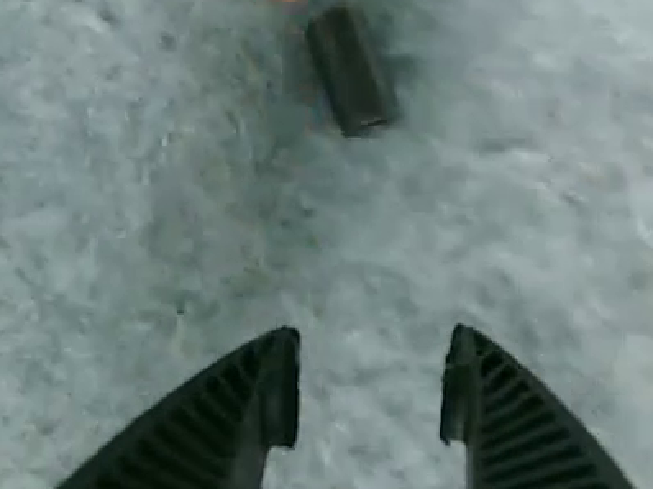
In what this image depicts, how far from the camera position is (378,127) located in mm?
215

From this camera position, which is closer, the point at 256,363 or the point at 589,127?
the point at 256,363

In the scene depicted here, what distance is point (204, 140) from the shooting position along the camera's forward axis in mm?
213

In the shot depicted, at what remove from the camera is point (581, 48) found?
22.1 centimetres

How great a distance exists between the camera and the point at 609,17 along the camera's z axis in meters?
0.223

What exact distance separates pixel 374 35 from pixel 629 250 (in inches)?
3.87

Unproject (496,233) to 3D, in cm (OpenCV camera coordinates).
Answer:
(5.0, -0.3, 21.4)

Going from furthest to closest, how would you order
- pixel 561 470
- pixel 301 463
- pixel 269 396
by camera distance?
pixel 301 463 → pixel 269 396 → pixel 561 470

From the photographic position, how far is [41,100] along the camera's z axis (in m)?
0.211

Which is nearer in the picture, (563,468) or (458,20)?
(563,468)

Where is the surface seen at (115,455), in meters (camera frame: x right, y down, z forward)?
(-0.026, 0.026, 0.096)

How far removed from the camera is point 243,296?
0.209 metres

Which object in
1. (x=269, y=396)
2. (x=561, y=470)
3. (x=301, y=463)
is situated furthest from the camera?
(x=301, y=463)

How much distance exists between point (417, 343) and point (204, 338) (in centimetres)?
6.0

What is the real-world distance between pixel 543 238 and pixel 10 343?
151 mm

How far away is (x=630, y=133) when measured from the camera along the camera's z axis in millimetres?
219

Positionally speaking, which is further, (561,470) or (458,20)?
(458,20)

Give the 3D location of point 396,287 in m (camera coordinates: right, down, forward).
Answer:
(0.020, 0.012, 0.211)

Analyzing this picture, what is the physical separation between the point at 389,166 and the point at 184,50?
6.9 centimetres

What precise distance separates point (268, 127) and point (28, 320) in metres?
0.084

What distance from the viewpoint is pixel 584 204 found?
21.6cm

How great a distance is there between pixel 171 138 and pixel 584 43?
0.127m

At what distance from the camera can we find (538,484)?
93 mm
